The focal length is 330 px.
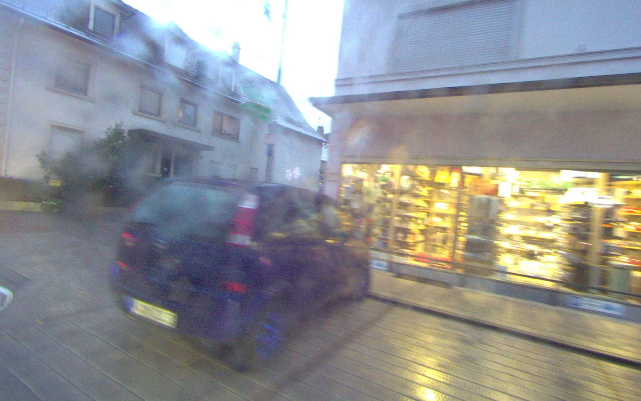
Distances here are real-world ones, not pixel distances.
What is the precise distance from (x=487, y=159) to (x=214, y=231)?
5.85 m

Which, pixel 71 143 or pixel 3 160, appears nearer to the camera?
pixel 3 160

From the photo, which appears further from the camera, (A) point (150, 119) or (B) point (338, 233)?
(A) point (150, 119)

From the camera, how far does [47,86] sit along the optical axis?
12.4m

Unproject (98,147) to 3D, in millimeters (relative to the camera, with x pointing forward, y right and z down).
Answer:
(12440, -8441, -2247)

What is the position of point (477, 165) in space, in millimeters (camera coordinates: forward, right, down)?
(6828, 3219, -869)

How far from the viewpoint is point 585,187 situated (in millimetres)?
6796

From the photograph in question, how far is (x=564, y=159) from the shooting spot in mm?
6100

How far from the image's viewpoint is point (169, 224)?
3023mm

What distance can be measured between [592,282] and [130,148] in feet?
49.7

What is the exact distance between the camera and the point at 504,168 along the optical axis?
22.1 ft

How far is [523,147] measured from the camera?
6417 mm

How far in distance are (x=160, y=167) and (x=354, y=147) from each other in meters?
11.9

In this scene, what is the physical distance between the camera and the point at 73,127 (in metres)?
13.2

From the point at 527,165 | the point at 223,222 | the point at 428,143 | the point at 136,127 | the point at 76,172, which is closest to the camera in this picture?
the point at 223,222

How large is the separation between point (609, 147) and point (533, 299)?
2.92 metres

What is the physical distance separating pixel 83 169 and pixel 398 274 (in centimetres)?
1180

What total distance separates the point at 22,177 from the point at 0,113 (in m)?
2.17

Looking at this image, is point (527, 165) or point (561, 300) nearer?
point (561, 300)

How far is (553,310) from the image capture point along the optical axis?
18.4ft

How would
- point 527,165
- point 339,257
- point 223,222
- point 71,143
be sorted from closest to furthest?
point 223,222 → point 339,257 → point 527,165 → point 71,143

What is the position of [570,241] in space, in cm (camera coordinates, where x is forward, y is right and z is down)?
(644, 485, 61)

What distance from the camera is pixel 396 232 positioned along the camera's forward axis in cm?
819
